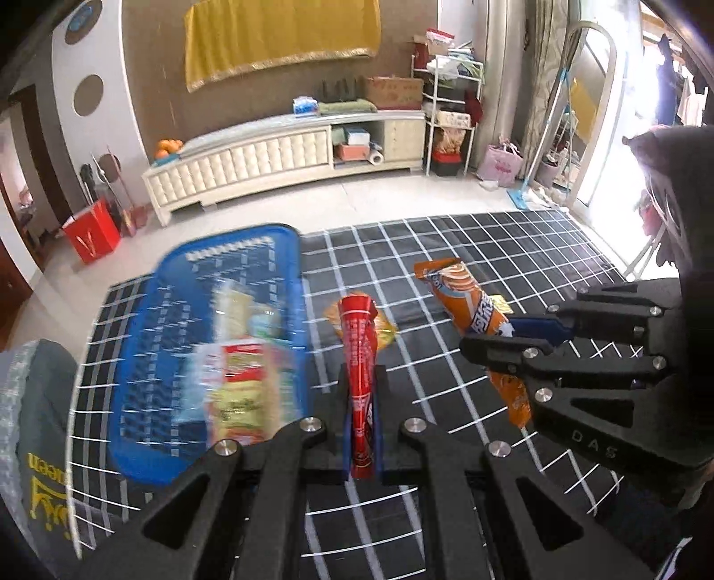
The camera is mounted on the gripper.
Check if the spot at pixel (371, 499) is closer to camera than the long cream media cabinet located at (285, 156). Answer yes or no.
yes

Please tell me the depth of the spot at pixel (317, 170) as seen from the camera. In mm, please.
Somewhere near 1481 mm.

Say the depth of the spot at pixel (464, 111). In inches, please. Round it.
I'd estimate 52 in.

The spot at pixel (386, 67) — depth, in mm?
That's 1323 mm.

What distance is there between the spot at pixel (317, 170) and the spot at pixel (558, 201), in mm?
I'd say 1693 mm.

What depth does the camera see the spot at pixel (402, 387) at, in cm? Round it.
Maybe 30 cm.

